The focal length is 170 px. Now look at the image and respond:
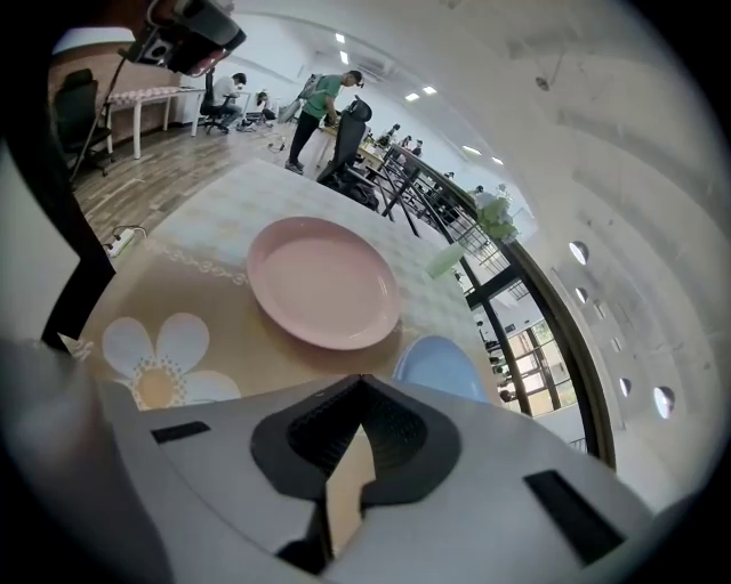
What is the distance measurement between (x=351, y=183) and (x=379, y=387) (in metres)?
1.427

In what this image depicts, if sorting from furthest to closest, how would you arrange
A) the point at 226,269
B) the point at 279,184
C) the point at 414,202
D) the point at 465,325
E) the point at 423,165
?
the point at 414,202, the point at 423,165, the point at 465,325, the point at 279,184, the point at 226,269

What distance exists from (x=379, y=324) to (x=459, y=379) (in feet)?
0.667

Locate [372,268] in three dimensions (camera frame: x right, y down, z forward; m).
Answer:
(0.019, -0.045, 0.342)

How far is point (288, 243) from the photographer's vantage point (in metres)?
0.276

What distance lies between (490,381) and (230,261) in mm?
631

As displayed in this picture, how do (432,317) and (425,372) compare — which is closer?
(425,372)

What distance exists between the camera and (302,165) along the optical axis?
2.353 m

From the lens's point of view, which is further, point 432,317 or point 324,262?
point 432,317

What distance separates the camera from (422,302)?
1.315 ft

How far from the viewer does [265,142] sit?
2.383 m

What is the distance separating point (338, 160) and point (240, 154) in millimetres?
1863

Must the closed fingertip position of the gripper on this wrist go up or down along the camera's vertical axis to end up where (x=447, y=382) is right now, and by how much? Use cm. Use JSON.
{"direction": "down", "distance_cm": 11.7}

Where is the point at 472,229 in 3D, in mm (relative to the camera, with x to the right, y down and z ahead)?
(2591, -1467, 3586)

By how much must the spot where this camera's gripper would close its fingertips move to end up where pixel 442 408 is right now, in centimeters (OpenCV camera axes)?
(4.2, 0.0, -4.2)

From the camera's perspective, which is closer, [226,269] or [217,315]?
[217,315]

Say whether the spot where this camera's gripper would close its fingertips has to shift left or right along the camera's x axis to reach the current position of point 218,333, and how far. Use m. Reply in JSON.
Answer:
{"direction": "left", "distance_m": 0.153}

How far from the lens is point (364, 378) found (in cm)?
10.2

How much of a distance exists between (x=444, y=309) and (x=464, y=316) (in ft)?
0.353

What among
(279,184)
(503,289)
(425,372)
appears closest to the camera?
(425,372)

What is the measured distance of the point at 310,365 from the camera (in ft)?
0.633

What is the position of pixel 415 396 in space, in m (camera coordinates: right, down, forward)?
(0.026, 0.054, 0.078)

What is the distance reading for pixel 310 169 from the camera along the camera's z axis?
2449mm

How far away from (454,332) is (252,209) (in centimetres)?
53.4

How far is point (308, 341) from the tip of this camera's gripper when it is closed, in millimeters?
84

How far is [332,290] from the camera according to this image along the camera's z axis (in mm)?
279

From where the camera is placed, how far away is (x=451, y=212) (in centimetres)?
359.6
